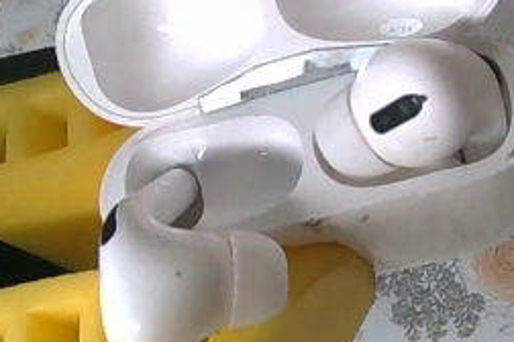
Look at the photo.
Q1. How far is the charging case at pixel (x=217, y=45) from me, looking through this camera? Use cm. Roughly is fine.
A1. 11 centimetres

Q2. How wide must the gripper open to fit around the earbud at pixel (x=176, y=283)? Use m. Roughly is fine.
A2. 0.02 metres

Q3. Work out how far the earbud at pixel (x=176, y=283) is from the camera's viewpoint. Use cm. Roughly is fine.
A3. 9 centimetres

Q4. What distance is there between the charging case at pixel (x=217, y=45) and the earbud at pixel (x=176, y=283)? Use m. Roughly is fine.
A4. 0.03 metres

